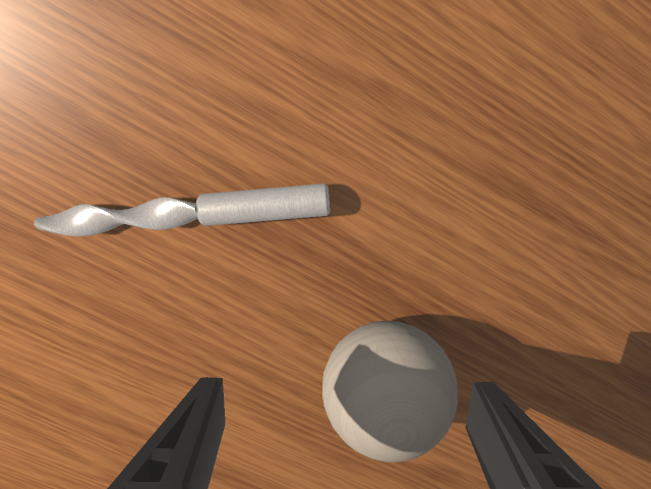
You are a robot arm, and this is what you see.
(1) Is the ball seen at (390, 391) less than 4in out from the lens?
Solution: no
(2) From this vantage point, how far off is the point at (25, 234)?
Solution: 6.4in
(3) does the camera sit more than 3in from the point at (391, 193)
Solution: yes
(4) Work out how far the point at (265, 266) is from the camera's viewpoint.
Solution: 6.6in
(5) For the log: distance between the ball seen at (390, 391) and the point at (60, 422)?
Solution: 5.6in
